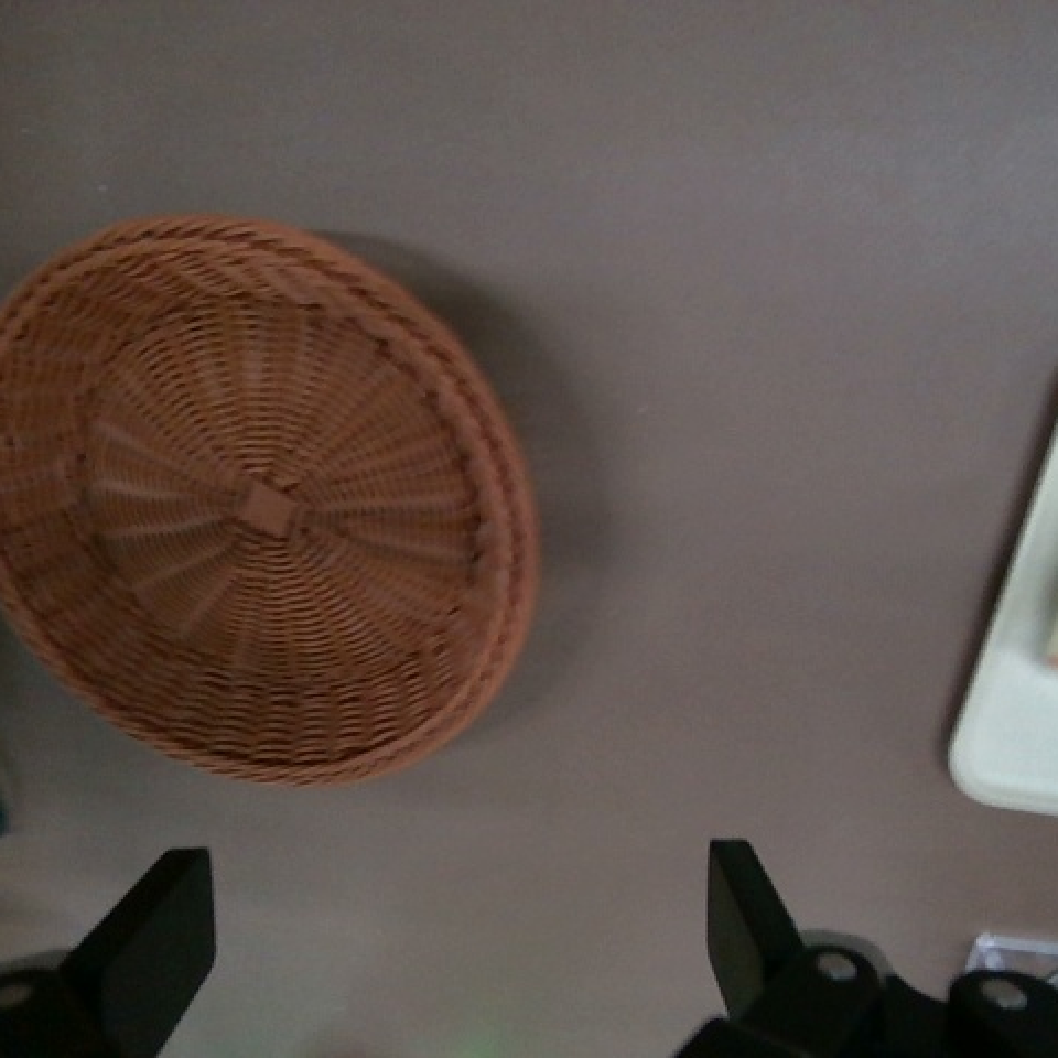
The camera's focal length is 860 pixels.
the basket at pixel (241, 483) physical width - 0.285 meters
